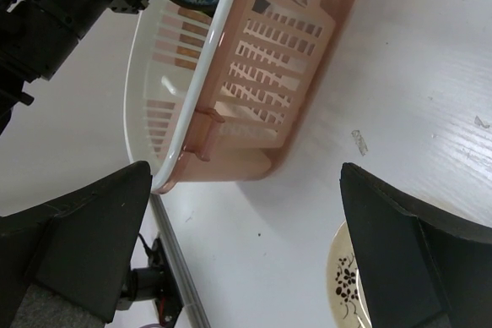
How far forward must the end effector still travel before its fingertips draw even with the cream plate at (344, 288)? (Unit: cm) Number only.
0.5

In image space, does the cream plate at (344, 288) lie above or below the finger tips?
below

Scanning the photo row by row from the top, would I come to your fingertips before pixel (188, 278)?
yes

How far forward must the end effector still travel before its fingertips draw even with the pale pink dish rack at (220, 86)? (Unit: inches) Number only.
6.2

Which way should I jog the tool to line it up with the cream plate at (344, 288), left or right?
right

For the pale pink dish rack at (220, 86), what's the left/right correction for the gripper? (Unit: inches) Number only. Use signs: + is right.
-1.2

